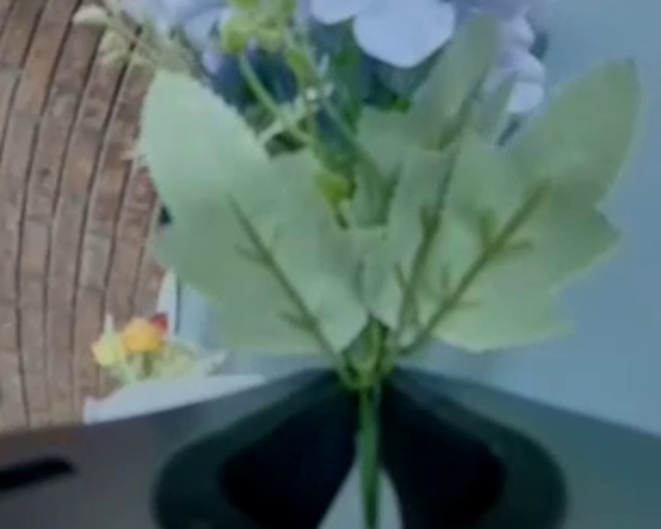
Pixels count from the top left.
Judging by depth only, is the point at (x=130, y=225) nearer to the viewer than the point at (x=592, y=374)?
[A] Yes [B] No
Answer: [B] No
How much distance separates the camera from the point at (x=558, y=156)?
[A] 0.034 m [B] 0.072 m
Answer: [B] 0.072 m
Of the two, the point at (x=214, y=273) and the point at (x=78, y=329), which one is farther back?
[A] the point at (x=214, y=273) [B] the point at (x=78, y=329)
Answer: [B] the point at (x=78, y=329)
